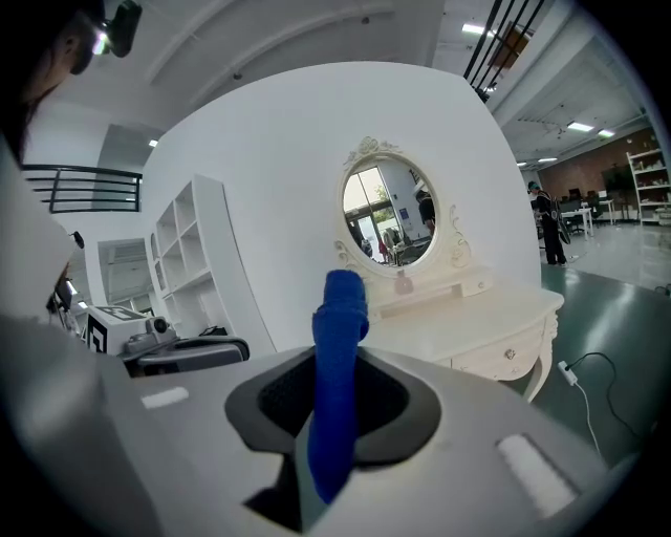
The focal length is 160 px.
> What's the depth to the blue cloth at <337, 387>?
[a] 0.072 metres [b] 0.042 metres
a
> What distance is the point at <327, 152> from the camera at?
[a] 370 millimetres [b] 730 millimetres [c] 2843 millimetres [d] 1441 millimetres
b
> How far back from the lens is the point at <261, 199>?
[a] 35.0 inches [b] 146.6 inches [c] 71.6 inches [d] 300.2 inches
a
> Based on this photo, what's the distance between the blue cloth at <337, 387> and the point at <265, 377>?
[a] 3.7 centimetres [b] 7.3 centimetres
a
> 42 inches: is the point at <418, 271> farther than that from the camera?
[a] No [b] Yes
a
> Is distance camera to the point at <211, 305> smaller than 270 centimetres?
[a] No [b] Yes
b
